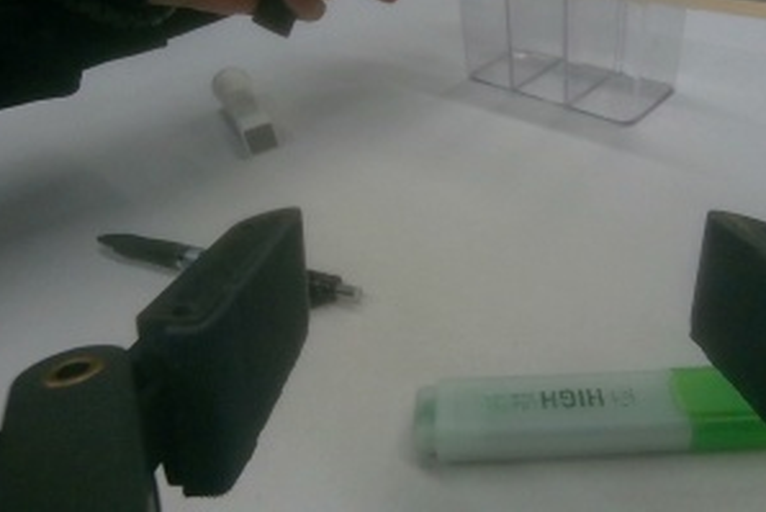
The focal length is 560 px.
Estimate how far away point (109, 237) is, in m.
0.277
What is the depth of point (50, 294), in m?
0.258
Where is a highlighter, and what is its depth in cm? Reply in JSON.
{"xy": [535, 415], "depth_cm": 16.6}
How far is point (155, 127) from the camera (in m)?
0.384
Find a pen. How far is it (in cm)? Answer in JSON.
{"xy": [163, 253], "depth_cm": 26.3}
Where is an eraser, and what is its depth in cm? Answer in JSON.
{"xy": [232, 83], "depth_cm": 37.3}
